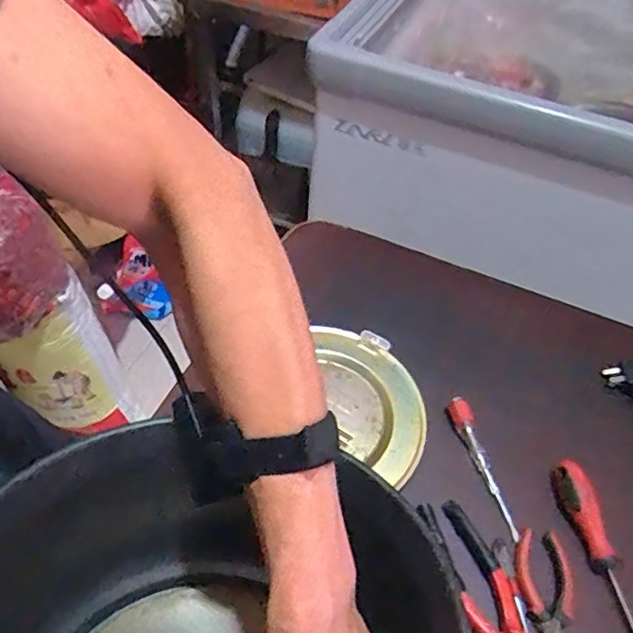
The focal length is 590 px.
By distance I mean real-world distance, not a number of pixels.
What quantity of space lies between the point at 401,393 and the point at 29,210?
0.761 meters

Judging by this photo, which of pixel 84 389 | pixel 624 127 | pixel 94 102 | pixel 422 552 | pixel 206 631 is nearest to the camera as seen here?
pixel 94 102

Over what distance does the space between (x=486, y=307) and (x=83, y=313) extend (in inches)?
33.21

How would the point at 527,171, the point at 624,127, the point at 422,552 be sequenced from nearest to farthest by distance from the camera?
the point at 422,552 → the point at 624,127 → the point at 527,171

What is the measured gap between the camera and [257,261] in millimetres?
318

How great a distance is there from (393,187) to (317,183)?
0.244 m

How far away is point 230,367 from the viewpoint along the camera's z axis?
314 millimetres

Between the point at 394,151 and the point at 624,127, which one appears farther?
the point at 394,151

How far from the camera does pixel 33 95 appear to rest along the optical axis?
24.5 cm

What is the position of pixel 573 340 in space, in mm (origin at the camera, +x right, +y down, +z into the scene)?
(324, 30, 748)

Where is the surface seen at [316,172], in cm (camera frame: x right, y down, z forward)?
(-0.1, -35.0, 143.8)

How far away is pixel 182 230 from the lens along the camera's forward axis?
11.91 inches

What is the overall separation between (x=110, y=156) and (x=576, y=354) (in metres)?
0.634

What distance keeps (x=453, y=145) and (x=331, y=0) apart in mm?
517

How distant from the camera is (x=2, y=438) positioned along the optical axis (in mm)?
424

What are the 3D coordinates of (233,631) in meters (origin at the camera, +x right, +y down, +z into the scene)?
(-0.061, 0.233, 0.437)

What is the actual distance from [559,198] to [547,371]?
53.3cm

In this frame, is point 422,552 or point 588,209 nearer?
point 422,552

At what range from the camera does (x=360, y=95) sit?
3.687 ft

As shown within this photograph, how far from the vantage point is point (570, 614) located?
541 mm

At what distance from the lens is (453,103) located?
3.432 ft

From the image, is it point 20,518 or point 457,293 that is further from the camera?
point 457,293

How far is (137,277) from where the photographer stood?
5.224ft
